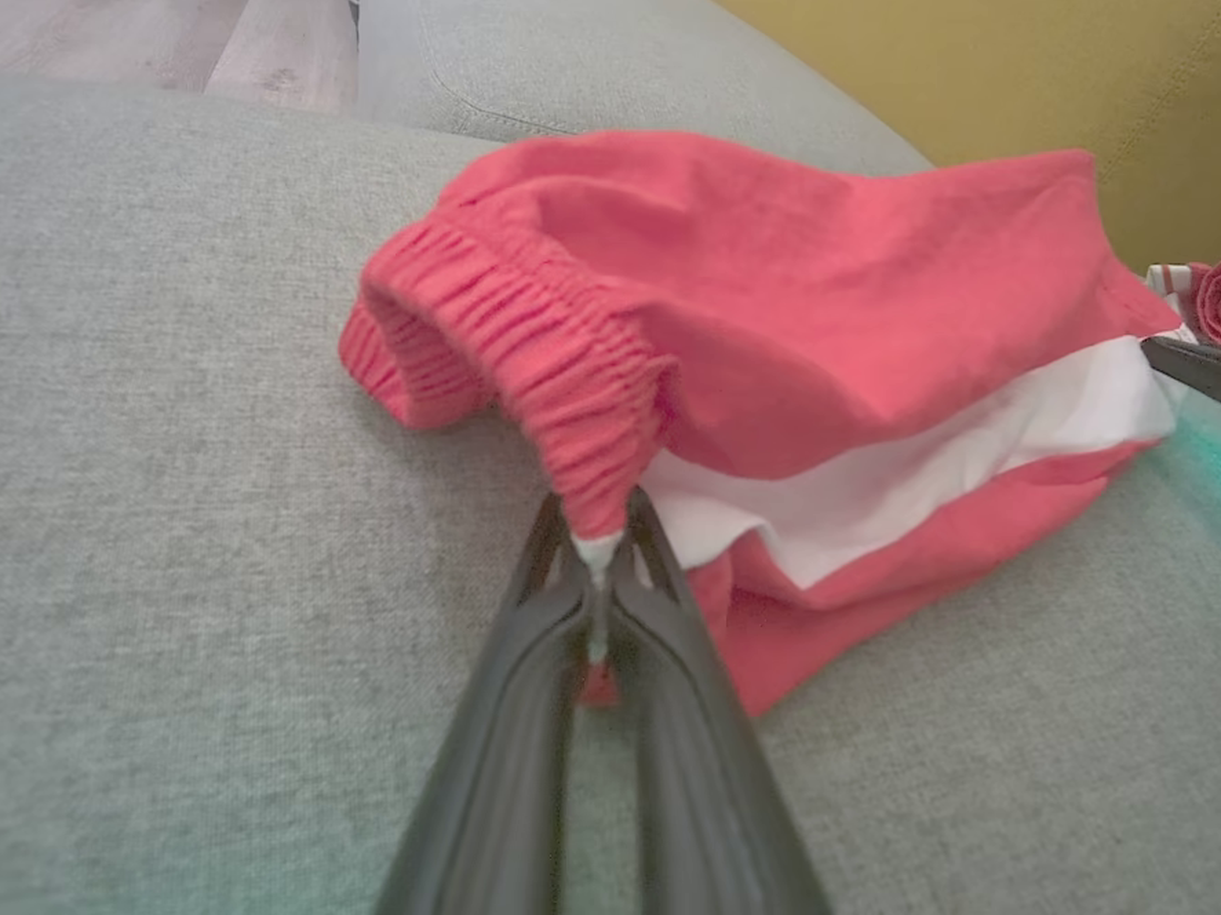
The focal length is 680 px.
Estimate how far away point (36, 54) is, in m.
1.071
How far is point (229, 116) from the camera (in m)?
0.259
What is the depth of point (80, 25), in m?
1.199
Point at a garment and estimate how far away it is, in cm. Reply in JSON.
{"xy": [933, 420], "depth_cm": 14.5}
